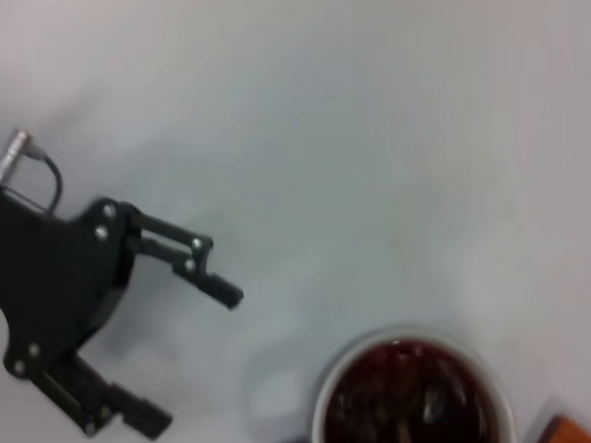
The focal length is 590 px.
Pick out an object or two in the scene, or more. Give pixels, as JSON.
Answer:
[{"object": "cup", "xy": [413, 397]}]

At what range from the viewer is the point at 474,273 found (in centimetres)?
33.6

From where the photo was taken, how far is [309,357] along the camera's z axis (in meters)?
0.332

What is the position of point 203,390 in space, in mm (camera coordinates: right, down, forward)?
(-51, 94, 332)

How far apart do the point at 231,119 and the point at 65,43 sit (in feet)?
0.423

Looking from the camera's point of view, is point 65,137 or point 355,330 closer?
point 355,330

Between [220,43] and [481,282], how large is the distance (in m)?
0.223

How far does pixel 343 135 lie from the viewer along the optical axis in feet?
1.201

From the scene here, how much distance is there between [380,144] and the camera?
36.2 centimetres

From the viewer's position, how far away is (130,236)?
284 mm

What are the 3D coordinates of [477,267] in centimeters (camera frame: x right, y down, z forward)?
(10.3, 2.6, 33.7)

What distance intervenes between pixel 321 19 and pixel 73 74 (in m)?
0.168

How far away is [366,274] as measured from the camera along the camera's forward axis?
0.342m

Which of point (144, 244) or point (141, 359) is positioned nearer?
point (144, 244)

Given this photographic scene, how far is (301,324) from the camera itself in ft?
1.106

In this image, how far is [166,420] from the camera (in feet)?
0.904

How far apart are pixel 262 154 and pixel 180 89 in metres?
0.071
